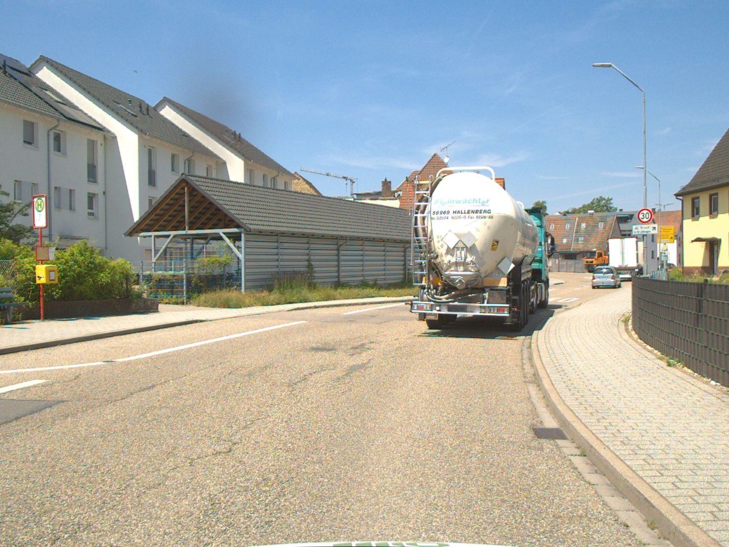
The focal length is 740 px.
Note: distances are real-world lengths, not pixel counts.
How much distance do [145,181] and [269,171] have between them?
621 inches

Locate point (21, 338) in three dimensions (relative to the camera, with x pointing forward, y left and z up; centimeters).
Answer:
(1430, 672, -122)

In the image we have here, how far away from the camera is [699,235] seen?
5718cm

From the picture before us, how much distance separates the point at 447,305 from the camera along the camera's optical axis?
16839 millimetres

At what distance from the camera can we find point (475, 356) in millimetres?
13467

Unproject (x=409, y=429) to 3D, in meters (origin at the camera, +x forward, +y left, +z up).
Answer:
(7.25, -0.45, -1.46)

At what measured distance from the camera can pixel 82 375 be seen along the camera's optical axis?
34.2ft

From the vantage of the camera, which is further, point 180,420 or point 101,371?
point 101,371

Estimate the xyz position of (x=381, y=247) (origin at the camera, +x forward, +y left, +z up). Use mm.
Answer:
(39609, -895, 1325)

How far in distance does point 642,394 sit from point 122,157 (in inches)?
1437

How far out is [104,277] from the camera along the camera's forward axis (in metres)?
20.0

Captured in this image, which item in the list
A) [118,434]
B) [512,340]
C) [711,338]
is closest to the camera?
[118,434]

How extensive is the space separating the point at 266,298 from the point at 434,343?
42.5 ft

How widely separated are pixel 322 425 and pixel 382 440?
0.83m

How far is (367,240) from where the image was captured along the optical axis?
124 feet

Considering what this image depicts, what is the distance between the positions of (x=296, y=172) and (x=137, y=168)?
30.4m

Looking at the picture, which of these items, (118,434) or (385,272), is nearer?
(118,434)

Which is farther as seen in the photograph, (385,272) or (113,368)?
(385,272)

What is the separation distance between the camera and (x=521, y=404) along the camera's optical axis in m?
8.70

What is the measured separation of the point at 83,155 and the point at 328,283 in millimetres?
15090

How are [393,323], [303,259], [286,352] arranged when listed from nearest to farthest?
[286,352], [393,323], [303,259]

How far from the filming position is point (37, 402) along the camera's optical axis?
836 cm

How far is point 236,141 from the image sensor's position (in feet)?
185
